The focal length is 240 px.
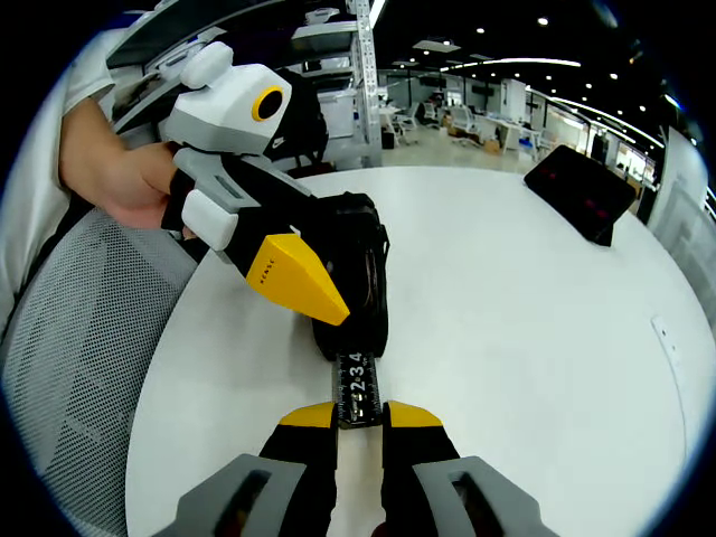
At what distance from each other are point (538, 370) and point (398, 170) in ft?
1.367

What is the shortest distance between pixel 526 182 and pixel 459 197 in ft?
0.707

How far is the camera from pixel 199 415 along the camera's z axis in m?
0.124

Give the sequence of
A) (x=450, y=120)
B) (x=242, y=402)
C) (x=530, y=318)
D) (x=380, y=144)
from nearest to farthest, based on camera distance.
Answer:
1. (x=242, y=402)
2. (x=530, y=318)
3. (x=380, y=144)
4. (x=450, y=120)

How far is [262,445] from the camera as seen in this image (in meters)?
0.114

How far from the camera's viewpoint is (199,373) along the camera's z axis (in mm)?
150

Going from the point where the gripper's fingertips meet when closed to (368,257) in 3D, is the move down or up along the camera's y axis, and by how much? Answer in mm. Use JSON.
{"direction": "up", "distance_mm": 76}

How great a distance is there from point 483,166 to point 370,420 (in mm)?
3413

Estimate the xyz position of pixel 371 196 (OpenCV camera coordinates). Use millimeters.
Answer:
(17, -133, 340)

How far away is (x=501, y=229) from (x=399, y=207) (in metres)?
0.141

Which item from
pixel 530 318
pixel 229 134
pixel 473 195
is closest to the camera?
pixel 229 134

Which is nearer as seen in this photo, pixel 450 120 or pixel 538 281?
pixel 538 281

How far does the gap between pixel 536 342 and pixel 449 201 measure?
239 mm

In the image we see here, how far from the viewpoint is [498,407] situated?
4.74 inches

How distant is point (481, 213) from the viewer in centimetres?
29.1

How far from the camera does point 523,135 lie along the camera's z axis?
291.2cm

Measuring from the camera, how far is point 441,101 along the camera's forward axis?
3.830 metres

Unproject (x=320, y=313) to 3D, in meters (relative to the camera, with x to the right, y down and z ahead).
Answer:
(-0.019, 0.013, 0.108)

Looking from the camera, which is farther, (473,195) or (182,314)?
(473,195)

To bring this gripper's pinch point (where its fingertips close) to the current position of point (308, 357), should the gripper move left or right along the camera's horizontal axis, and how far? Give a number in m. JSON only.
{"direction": "left", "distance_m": 0.041}

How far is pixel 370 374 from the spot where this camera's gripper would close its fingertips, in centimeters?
1.2

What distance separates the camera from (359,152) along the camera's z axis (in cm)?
83.8

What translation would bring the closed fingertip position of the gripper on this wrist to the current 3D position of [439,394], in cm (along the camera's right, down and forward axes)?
(4.6, 0.8, 0.9)

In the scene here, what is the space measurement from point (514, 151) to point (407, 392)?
4767 millimetres

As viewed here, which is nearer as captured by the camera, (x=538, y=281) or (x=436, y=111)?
(x=538, y=281)

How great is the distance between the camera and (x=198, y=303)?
0.206 meters

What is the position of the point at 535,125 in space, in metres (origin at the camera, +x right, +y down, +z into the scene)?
(3.458, -3.151, 2.921)
